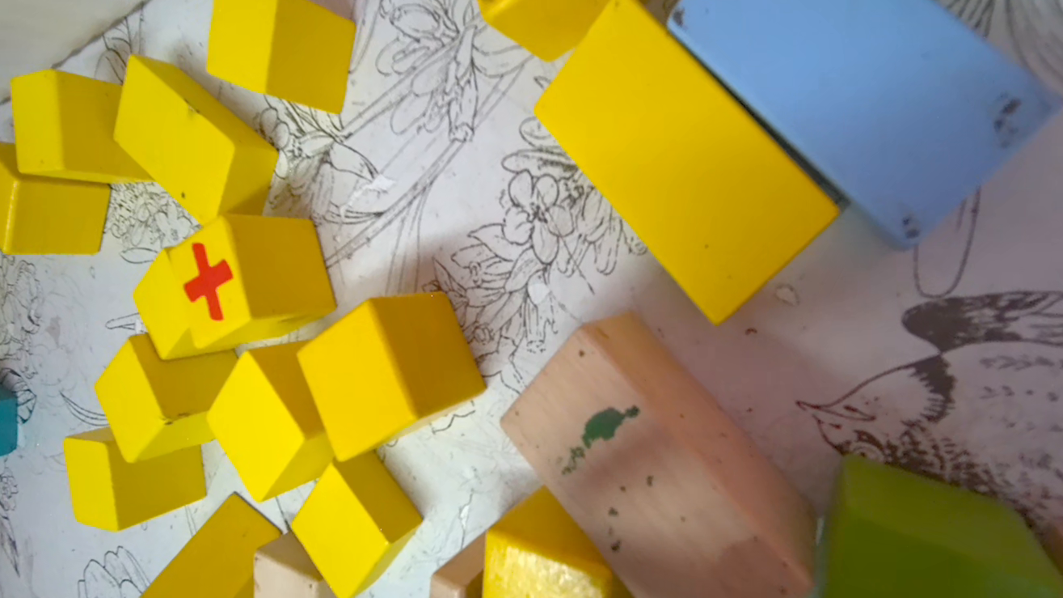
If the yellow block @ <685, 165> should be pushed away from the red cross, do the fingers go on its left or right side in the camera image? left
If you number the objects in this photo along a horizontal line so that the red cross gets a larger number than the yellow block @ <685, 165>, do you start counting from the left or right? right
